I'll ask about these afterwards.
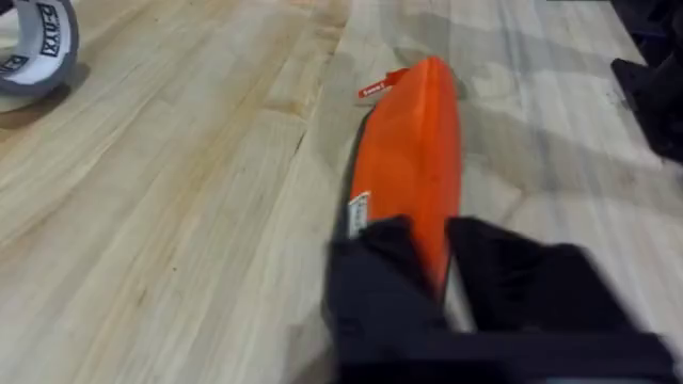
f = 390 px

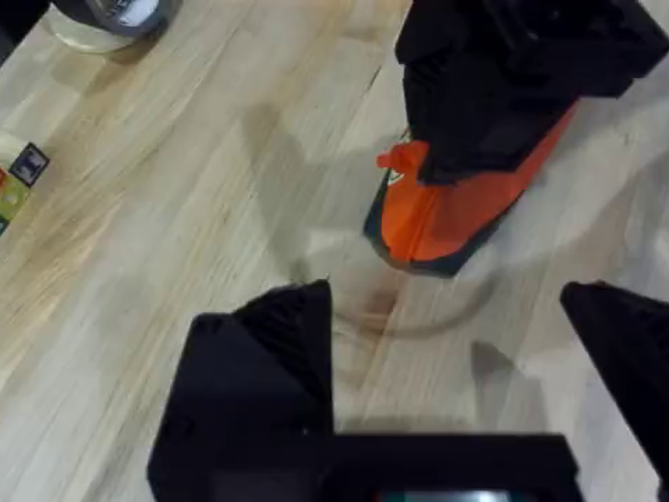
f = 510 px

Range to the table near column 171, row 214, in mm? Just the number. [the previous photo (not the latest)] 276
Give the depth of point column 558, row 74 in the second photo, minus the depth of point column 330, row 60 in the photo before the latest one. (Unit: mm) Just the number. -259
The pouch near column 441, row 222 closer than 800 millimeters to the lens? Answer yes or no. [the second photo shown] yes
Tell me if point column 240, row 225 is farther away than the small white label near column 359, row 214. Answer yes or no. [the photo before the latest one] yes
